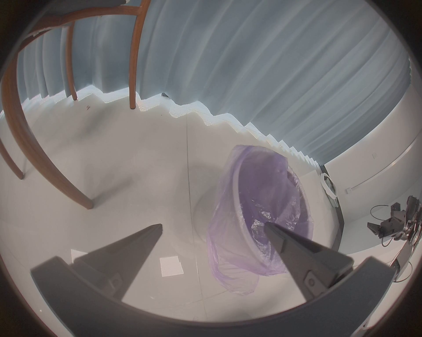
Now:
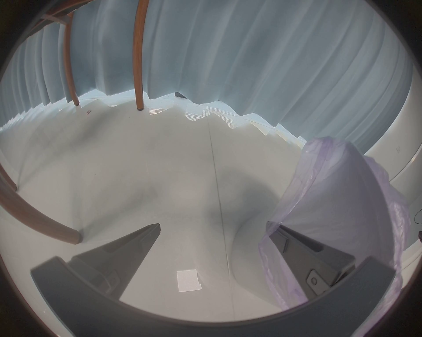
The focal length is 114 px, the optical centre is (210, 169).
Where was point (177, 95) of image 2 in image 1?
[163, 95]
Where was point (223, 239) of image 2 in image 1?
[189, 203]
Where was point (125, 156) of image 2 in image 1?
[123, 147]
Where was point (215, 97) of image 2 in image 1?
[194, 99]
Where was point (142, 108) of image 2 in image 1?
[134, 108]
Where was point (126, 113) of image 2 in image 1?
[121, 111]
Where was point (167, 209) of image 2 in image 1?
[153, 182]
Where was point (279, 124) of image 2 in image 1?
[250, 123]
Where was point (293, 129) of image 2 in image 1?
[263, 129]
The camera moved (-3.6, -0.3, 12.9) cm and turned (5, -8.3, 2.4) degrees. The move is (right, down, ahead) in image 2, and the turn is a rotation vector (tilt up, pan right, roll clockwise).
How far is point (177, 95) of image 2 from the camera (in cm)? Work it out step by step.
Match in image 1: (163, 95)
Lens distortion: too large to triangulate
Depth ~ 45.9 cm
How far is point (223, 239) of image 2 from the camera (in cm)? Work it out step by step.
Match in image 1: (189, 203)
Lens distortion: too large to triangulate
Depth ~ 20.9 cm
